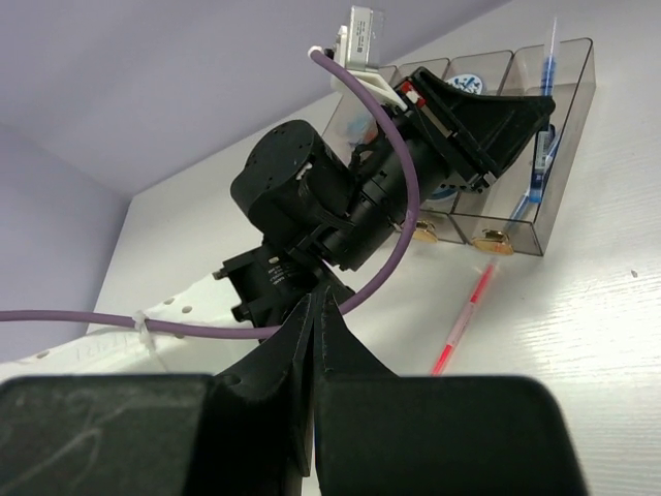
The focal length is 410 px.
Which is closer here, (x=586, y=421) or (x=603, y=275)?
(x=586, y=421)

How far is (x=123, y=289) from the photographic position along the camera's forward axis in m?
0.810

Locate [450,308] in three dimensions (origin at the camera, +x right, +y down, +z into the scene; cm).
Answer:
(12.3, 6.0, 42.5)

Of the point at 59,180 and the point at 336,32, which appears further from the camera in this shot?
the point at 59,180

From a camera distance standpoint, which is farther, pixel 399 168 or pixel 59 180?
pixel 59 180

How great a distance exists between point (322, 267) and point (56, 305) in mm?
762

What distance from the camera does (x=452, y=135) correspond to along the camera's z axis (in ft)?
0.958

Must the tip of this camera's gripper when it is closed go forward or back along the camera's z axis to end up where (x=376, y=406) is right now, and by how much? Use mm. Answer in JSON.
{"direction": "back", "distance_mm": 117}

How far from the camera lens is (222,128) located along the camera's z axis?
32.48 inches

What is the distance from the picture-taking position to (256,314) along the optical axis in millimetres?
277

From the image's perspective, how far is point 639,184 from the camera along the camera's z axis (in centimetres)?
38.0

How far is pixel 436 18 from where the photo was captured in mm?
635

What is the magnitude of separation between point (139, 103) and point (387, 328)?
654 millimetres

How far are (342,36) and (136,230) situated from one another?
76.9 cm

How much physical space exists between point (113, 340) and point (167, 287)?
482mm

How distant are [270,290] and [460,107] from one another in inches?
7.55

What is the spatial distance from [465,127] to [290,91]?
0.526 m

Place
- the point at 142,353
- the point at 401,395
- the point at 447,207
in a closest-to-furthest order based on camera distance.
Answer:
the point at 401,395 → the point at 142,353 → the point at 447,207

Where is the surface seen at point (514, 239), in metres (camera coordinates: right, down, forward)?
(0.173, -0.011, 0.387)

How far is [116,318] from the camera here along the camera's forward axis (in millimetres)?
279

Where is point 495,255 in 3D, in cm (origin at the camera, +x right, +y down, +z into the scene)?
(16.9, 0.5, 42.4)

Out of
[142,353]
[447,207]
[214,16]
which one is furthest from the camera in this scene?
[214,16]

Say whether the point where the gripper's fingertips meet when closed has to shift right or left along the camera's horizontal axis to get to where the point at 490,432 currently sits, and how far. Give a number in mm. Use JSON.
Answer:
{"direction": "right", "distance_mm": 17}

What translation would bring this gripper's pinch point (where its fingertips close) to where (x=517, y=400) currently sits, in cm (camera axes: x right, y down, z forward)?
(2.0, -0.7, -11.7)

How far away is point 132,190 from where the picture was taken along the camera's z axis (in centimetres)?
99.2

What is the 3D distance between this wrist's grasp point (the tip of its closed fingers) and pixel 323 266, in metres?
0.149

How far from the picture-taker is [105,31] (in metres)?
0.658
